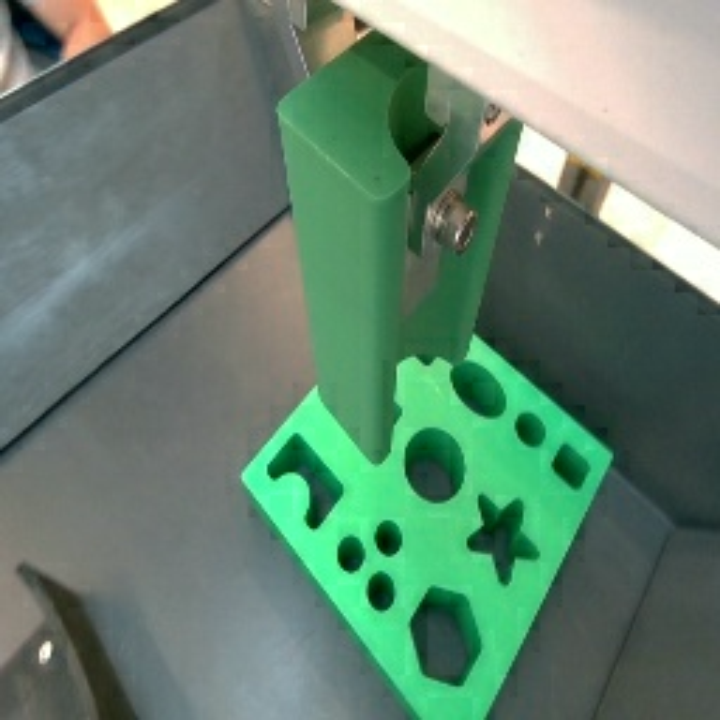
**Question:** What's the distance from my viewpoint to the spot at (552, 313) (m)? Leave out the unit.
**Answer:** 0.403

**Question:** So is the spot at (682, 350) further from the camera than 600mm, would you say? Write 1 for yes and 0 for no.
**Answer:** 0

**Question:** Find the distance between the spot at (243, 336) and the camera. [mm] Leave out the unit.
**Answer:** 500

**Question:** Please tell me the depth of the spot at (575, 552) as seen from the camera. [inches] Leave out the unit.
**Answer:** 15.4

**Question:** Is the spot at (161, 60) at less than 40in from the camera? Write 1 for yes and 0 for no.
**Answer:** 1

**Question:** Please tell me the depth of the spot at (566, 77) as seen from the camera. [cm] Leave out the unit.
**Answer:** 6.2

